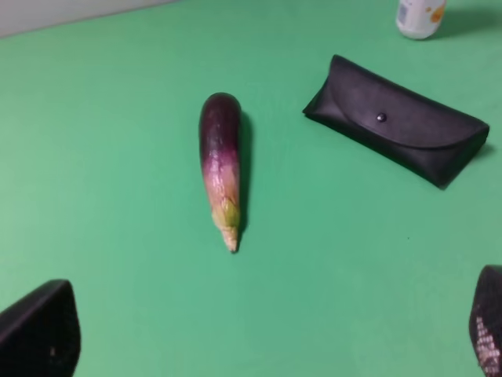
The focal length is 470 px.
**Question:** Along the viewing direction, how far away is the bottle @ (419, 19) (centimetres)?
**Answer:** 51 centimetres.

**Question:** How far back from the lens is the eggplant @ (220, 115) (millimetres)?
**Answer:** 446 millimetres or so.

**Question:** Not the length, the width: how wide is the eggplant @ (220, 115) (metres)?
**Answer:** Around 0.03 metres across.

